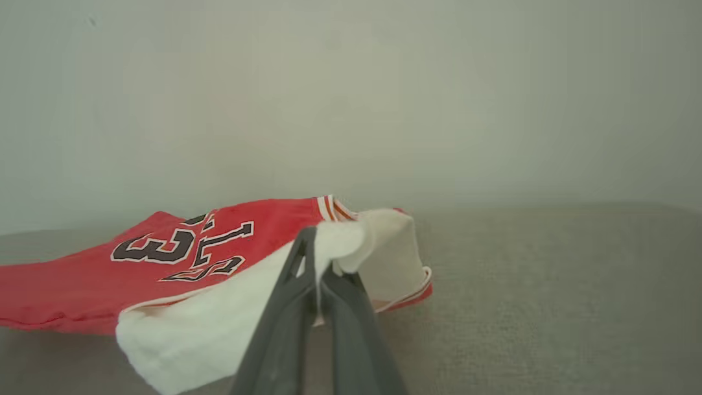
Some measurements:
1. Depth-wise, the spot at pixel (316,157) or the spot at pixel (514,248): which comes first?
The spot at pixel (514,248)
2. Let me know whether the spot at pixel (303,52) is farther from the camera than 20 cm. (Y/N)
Y
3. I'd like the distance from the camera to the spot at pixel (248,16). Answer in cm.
40.7 cm
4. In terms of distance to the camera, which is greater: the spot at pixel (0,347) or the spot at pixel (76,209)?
The spot at pixel (76,209)
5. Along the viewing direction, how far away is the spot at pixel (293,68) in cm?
43.5 cm
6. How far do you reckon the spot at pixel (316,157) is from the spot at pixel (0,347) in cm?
42.3 cm
